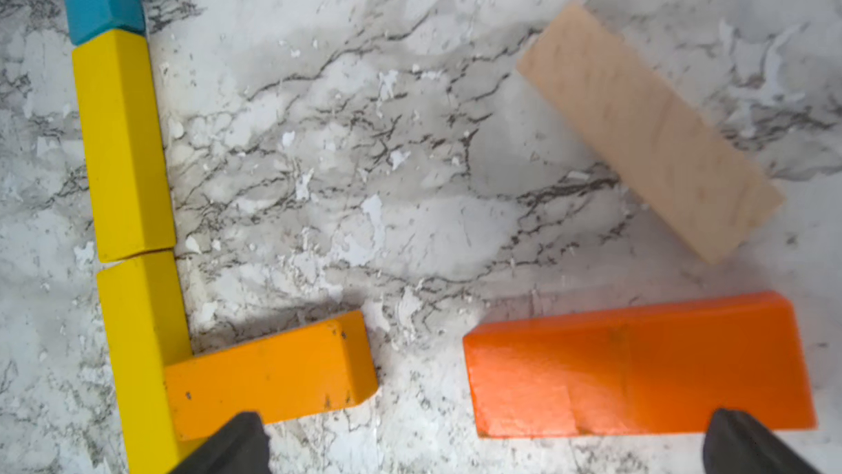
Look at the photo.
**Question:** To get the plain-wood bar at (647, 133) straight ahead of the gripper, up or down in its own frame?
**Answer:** up

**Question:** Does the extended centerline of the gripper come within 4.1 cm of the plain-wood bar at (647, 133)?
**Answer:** No

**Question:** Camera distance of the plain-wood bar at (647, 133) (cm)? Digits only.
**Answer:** 12.6

